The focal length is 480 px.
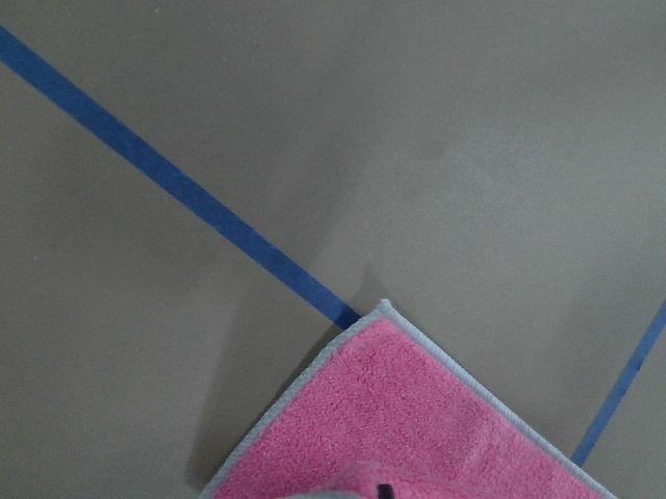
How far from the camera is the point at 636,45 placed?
0.262 m

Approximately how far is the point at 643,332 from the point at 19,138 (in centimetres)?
32.5

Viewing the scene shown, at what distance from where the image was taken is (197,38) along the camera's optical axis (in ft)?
0.636

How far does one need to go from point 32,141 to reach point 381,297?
0.511ft

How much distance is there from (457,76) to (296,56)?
79mm

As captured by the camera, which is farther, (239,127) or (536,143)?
(536,143)

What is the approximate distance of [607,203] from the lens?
0.866 feet

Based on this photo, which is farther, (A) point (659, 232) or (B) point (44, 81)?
(A) point (659, 232)

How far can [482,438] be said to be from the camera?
247 mm

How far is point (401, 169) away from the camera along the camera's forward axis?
0.740ft

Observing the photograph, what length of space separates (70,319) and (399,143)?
15.8 cm

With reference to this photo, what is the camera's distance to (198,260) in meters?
0.200

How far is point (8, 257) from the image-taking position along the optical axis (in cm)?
17.9

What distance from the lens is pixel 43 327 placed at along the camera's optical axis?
0.185 metres

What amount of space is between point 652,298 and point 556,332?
2.76 inches

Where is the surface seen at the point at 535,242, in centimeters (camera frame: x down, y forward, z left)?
(-0.5, 25.1, -10.5)

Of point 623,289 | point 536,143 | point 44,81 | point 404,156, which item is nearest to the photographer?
point 44,81

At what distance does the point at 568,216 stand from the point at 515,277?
4.5 cm

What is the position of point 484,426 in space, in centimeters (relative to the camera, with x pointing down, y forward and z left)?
(9.0, 24.7, -7.7)

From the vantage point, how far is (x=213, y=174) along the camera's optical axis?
0.655ft

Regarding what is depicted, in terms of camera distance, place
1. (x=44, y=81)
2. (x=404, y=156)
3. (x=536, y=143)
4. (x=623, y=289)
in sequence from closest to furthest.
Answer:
(x=44, y=81) → (x=404, y=156) → (x=536, y=143) → (x=623, y=289)

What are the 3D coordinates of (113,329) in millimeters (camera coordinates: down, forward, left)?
(31, 192, 87)

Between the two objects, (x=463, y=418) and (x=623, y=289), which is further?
(x=623, y=289)
